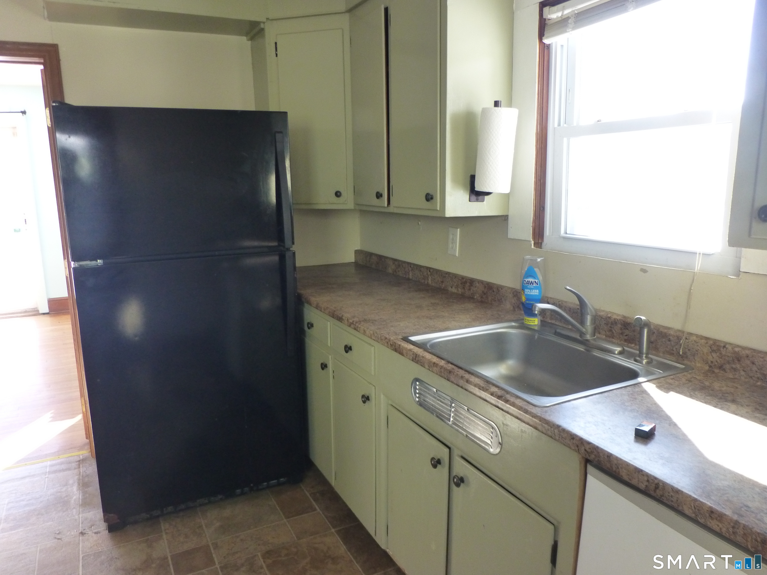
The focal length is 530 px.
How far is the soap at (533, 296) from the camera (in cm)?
185.8
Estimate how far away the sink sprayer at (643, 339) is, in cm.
147.7
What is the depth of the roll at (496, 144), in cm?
191.7
